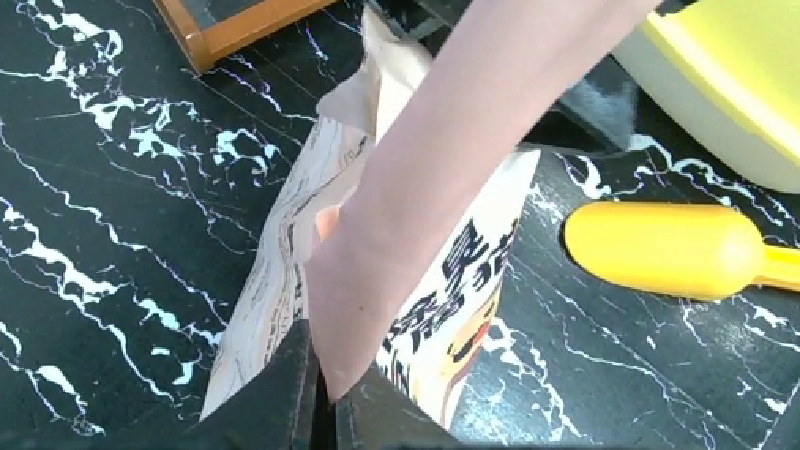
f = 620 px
Input: What is the current distance between the fingertips and the yellow scoop at <684, 250>? No need to be exact.
Output: around 12in
